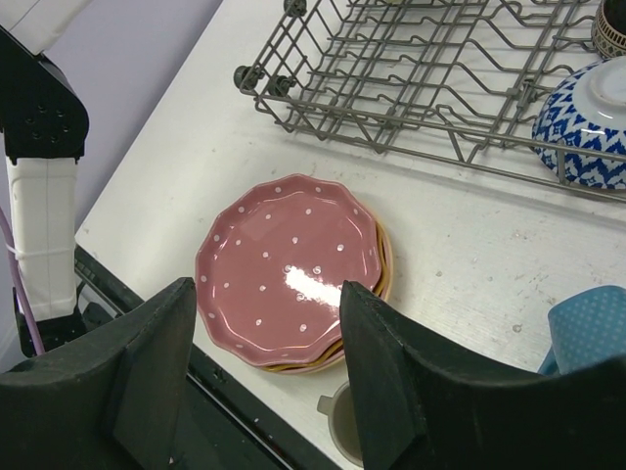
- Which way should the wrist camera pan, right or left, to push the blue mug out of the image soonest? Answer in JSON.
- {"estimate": "left"}
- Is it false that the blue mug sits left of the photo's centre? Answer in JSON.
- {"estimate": "yes"}
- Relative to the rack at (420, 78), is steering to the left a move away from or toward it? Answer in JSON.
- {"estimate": "away from"}
